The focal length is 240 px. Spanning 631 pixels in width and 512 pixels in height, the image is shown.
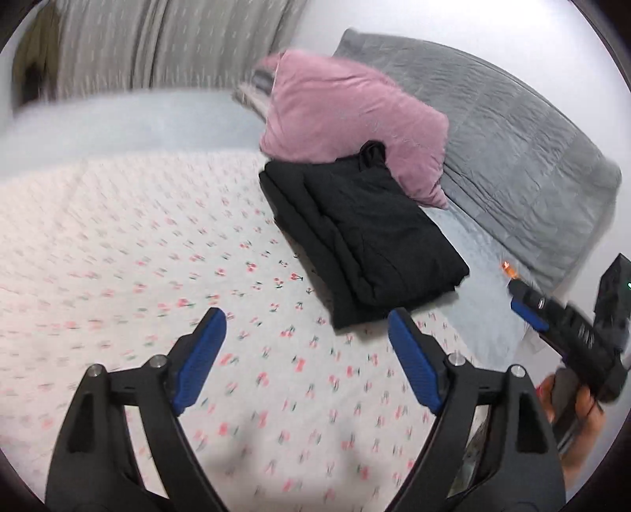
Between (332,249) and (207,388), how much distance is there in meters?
0.230

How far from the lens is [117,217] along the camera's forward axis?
0.292 m

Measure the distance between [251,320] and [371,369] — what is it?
0.506 ft

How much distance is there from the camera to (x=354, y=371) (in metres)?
0.252

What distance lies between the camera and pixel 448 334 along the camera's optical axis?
33.7cm

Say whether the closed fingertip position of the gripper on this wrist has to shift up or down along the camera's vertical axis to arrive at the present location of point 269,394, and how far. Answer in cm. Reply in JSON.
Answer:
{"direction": "down", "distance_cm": 10.8}

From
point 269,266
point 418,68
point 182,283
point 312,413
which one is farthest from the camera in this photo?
point 418,68

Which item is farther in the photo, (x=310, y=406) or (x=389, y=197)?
(x=389, y=197)

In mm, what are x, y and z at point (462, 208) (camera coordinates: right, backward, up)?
(615, -796, 161)

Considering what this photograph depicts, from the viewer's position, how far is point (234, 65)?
1.718 meters

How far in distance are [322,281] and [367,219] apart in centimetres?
11.4

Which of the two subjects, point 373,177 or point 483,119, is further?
point 483,119

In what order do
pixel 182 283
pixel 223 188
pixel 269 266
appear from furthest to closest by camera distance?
pixel 223 188
pixel 269 266
pixel 182 283

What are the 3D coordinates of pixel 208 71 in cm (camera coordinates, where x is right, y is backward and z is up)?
(-89.5, -164.2, 163.1)

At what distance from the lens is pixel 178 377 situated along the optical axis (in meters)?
0.065

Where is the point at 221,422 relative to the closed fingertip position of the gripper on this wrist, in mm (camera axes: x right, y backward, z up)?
(-76, -38, -123)

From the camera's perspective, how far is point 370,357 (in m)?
0.272

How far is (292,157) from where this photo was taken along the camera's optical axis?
0.566 m

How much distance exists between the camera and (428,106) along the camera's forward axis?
63.6cm

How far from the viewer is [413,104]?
23.54 inches

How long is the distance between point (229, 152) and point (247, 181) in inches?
5.86

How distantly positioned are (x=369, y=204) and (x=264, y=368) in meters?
0.296

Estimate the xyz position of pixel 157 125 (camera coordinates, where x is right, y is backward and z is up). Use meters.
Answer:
(-0.457, -0.570, 0.381)

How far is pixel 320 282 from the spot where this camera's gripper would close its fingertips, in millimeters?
209

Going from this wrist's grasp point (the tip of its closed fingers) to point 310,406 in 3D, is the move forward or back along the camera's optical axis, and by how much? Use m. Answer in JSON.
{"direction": "forward", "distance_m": 0.077}

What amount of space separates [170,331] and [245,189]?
0.310m

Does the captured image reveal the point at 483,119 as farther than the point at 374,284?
Yes
